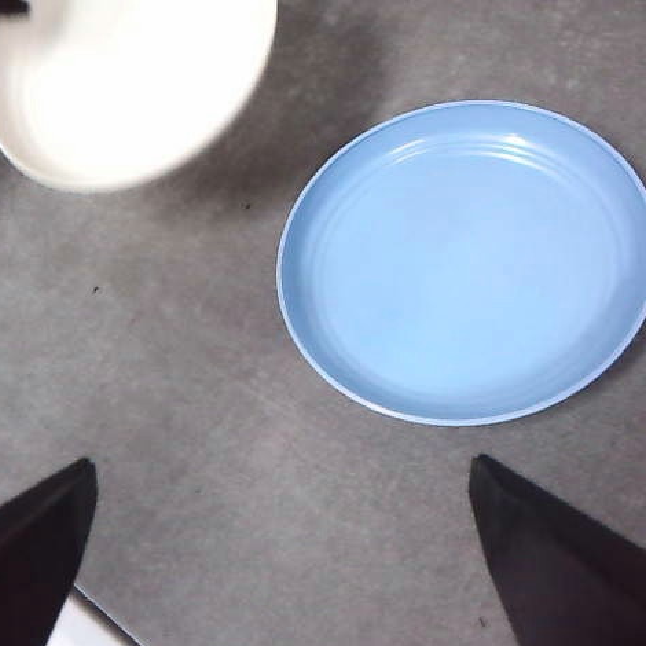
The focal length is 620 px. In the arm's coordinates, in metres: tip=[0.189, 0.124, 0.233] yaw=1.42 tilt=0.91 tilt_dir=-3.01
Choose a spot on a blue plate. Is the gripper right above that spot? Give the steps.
Blue plate: pixel (469, 254)
Spot straight below the gripper: (430, 586)
Offset right in the picture ≈ 0.041 m
Offset up in the picture ≈ 0.174 m
Picture right, in the arm's axes = (cos(yaw), sin(yaw)) = (cos(1.42), sin(1.42)) = (0.150, 0.989)
Picture up, in the arm's axes = (-sin(yaw), cos(yaw)) = (-0.989, 0.150)
Move = offset right × picture right + offset up × picture up = 0.041 × (0.150, 0.989) + 0.174 × (-0.989, 0.150) = (-0.166, 0.067) m
New position = tip + move = (0.189, 0.124) + (-0.166, 0.067) = (0.023, 0.191) m
Length of the move = √((-0.166)² + 0.067²) = 0.179 m
Lined up (within 0.02 m)? 0.179 ≥ 0.02, so no
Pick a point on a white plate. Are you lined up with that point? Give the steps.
White plate: pixel (105, 92)
Spot straight below the gripper: (430, 586)
Offset right in the picture ≈ -0.156 m
Offset up in the picture ≈ 0.275 m
Picture right, in the arm's axes = (cos(yaw), sin(yaw)) = (cos(1.42), sin(1.42)) = (0.150, 0.989)
Picture up, in the arm's axes = (-sin(yaw), cos(yaw)) = (-0.989, 0.150)
Move = offset right × picture right + offset up × picture up = -0.156 × (0.150, 0.989) + 0.275 × (-0.989, 0.150) = (-0.295, -0.113) m
New position = tip + move = (0.189, 0.124) + (-0.295, -0.113) = (-0.106, 0.011) m
Length of the move = √((-0.295)² + (-0.113)²) = 0.316 m
Lined up (within 0.02 m)? 0.316 ≥ 0.02, so no
